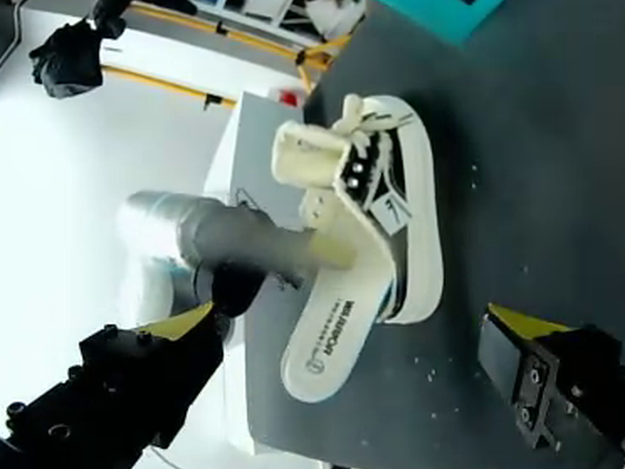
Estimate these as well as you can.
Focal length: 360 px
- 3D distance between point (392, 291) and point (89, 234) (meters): 1.78
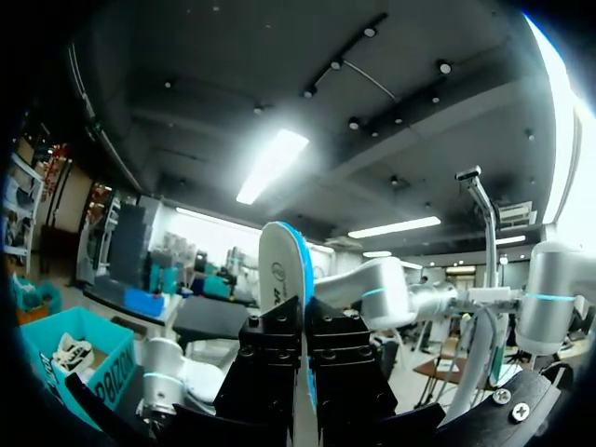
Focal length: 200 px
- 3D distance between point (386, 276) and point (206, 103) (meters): 3.12
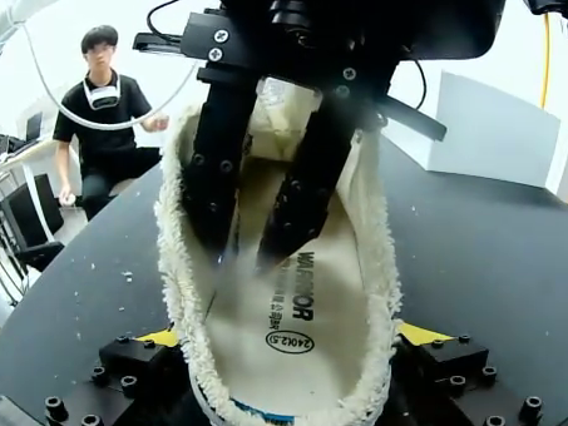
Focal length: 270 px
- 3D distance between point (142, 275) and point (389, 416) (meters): 0.16
